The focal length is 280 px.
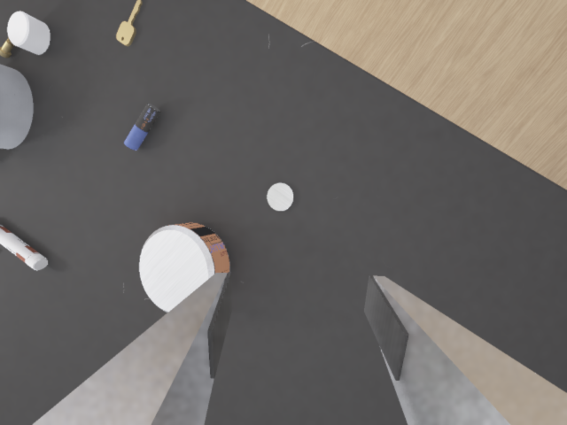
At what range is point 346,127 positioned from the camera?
0.231 m

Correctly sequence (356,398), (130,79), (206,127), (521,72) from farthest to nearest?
1. (521,72)
2. (130,79)
3. (206,127)
4. (356,398)

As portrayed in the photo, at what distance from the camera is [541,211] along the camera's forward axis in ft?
0.628

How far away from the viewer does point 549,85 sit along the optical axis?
2.840 ft

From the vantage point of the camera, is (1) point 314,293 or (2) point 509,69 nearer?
(1) point 314,293

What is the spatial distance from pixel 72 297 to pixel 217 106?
11.94 inches

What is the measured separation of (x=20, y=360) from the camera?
0.391 meters

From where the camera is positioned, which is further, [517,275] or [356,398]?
[356,398]

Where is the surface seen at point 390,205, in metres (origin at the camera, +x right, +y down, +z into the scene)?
(0.086, -0.005, 0.223)

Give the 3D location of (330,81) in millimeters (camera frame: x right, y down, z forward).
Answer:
(40, -110, 234)

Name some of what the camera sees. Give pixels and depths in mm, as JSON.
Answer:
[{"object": "can", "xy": [180, 262], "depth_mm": 250}, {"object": "battery", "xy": [142, 127], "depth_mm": 285}, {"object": "key", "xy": [128, 27], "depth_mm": 297}, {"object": "cylinder", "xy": [28, 33], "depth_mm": 319}, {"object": "bolt", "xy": [6, 49], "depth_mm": 356}, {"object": "coin", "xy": [280, 197], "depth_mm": 251}]

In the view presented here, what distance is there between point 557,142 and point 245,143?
109.1cm

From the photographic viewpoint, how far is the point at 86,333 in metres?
0.345

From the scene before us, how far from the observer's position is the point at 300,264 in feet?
0.820

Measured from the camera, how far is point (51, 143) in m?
0.348

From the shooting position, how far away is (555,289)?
0.627 feet

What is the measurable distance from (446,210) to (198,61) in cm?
26.3

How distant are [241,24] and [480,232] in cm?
27.0
